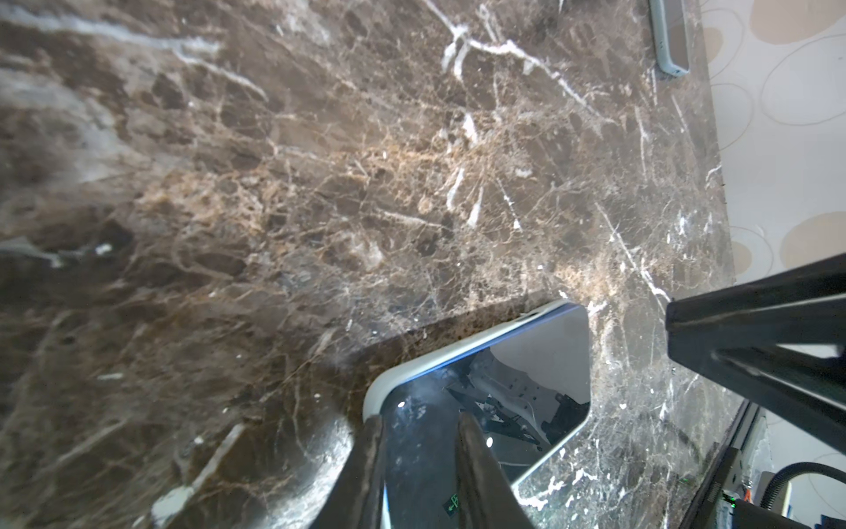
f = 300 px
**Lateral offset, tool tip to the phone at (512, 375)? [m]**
right: 0.047 m

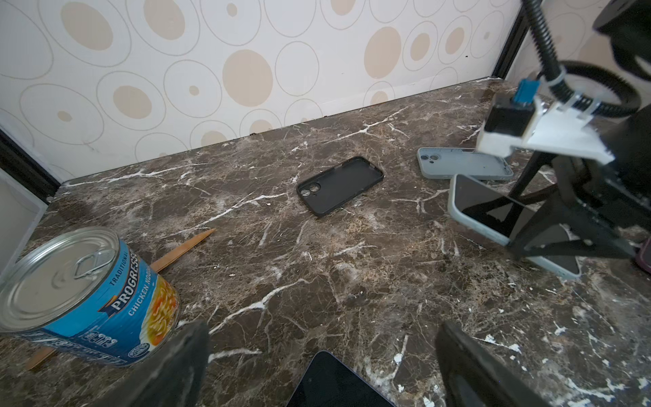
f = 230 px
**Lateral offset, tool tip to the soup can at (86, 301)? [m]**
left: 0.175 m

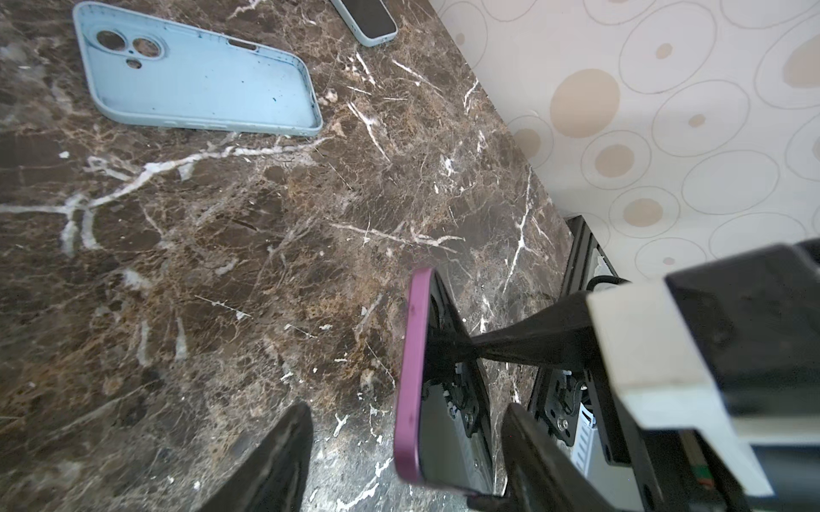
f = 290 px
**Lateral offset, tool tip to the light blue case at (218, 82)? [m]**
left: 0.144 m

